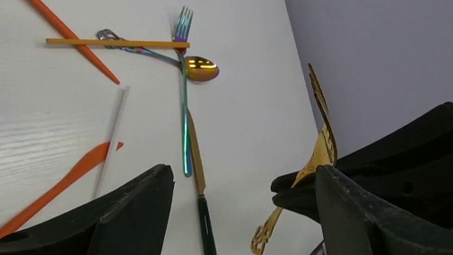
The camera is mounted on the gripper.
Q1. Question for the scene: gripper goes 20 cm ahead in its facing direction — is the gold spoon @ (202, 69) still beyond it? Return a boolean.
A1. true

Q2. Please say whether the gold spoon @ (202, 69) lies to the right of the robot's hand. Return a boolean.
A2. false

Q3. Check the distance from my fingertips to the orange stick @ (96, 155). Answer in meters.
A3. 0.210 m

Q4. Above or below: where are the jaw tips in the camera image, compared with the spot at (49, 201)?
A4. above

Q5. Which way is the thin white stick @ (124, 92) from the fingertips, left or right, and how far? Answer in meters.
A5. 0.126 m left

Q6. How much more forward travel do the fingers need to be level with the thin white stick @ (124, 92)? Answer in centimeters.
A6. 16.9 cm

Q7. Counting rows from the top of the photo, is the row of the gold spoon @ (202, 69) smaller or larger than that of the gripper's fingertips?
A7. smaller

